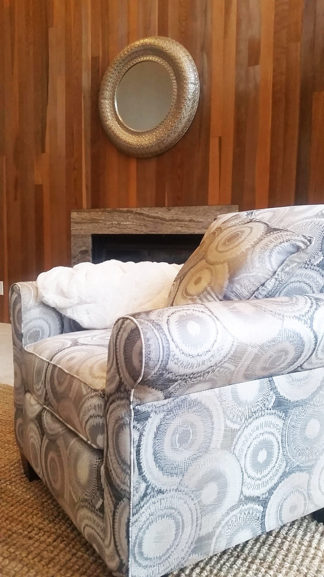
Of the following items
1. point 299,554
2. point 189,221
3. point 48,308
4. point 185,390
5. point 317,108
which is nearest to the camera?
point 185,390

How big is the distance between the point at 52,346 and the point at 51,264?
7.09 ft

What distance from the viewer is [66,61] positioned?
301 centimetres

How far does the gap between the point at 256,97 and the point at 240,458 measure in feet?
6.83

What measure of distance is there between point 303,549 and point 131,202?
223 centimetres

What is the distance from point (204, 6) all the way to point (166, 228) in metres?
1.26

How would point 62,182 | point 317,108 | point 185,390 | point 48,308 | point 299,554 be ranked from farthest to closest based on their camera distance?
point 62,182 > point 317,108 > point 48,308 > point 299,554 > point 185,390

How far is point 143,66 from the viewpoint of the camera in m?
2.71

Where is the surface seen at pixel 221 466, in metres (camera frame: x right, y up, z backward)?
(0.11, -0.35, -0.87)

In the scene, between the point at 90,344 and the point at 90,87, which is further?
the point at 90,87

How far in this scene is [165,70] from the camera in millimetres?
2631

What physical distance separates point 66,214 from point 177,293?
7.08 ft

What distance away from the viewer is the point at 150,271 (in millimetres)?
1466

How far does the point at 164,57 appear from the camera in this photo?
103 inches

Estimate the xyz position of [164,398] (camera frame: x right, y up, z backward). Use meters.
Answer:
(0.00, -0.19, -0.77)

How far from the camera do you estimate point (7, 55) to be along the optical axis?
327 centimetres

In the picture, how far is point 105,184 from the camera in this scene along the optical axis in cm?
296

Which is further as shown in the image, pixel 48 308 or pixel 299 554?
pixel 48 308

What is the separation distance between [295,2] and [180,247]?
1.43 m

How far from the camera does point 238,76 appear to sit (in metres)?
2.46

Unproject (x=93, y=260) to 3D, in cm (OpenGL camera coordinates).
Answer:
(-47, 19, -307)

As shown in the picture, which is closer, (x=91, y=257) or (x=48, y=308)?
(x=48, y=308)

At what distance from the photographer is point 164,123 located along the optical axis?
8.67 feet
